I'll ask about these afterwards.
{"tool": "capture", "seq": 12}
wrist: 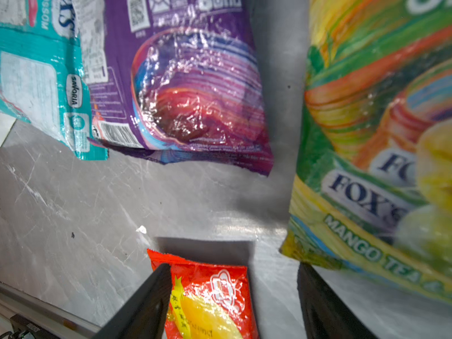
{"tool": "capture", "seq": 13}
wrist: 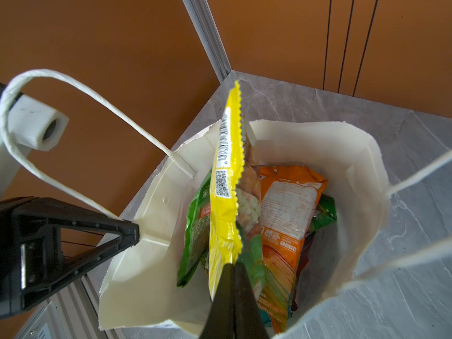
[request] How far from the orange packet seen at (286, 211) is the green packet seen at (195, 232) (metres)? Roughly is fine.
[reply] Around 0.10 metres.
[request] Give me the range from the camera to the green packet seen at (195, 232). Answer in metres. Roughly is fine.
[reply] Around 0.21 metres.
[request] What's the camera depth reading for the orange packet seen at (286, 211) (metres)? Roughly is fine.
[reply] Around 0.21 metres.
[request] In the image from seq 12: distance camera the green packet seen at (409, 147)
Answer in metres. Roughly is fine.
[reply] Around 0.05 metres.
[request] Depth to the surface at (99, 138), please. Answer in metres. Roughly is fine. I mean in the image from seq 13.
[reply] Around 0.48 metres.
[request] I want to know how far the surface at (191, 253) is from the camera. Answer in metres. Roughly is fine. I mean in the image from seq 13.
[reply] Around 0.21 metres.
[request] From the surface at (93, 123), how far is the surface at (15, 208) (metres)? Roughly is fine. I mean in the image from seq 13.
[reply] Around 0.38 metres.
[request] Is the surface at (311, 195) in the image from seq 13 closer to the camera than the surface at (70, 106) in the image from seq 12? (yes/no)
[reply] No.
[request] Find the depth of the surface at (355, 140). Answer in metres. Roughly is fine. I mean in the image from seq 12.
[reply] Around 0.06 metres.
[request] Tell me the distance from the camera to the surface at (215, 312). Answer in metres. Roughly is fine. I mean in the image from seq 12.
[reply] Around 0.13 metres.
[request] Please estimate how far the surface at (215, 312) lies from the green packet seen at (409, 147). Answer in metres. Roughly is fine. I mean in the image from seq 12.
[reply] Around 0.14 metres.
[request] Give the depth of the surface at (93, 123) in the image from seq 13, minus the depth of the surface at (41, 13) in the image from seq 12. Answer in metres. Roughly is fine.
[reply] 0.33 metres.
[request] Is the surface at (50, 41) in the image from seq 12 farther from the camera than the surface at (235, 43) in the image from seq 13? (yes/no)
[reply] No.
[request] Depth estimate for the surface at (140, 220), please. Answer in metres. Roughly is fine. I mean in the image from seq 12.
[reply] Around 0.17 metres.
